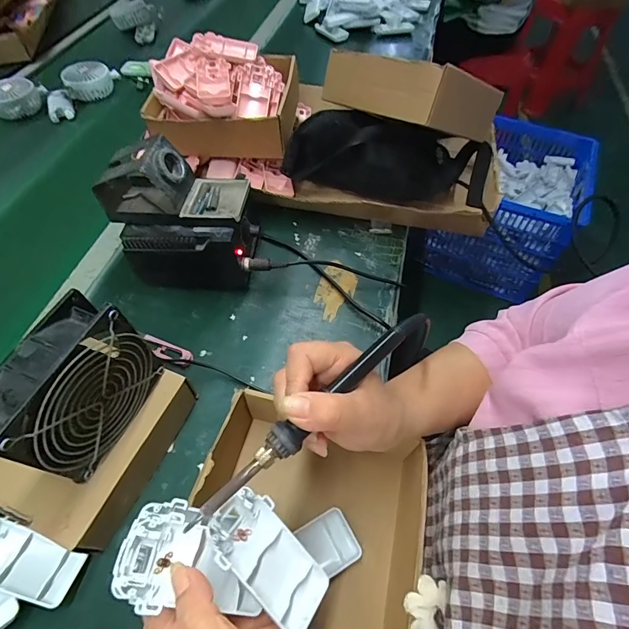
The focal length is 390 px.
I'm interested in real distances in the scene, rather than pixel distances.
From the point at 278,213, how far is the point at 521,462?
18.62 inches

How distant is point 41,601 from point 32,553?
0.130ft

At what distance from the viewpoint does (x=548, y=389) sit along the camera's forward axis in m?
0.25

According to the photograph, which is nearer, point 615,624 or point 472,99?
point 615,624

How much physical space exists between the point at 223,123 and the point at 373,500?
1.715ft

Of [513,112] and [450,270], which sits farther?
[513,112]

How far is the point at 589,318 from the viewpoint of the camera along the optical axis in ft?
0.78

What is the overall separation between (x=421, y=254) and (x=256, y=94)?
0.96 meters

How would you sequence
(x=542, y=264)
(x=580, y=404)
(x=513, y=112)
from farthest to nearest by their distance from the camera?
(x=513, y=112) → (x=542, y=264) → (x=580, y=404)

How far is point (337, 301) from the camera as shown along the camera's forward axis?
50.7 centimetres

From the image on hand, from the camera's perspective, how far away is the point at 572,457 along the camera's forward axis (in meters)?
0.22

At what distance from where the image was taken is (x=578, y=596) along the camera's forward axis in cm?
18.7

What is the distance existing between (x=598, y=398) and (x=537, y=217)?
107.2 cm

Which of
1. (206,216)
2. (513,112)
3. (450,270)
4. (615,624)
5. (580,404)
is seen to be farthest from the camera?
(513,112)

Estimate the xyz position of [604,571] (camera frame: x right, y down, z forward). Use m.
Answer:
(0.137, 0.121, 0.182)

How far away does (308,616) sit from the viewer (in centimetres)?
26.2

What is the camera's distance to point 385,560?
0.35m

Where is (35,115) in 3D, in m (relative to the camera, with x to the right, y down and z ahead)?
(-0.556, -0.395, 0.767)

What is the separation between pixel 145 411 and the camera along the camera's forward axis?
1.221 ft

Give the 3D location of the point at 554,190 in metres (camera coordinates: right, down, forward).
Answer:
(0.782, -0.404, 1.258)

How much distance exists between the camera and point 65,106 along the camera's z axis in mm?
761

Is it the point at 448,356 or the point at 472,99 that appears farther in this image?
the point at 472,99

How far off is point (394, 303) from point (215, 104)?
0.37 metres
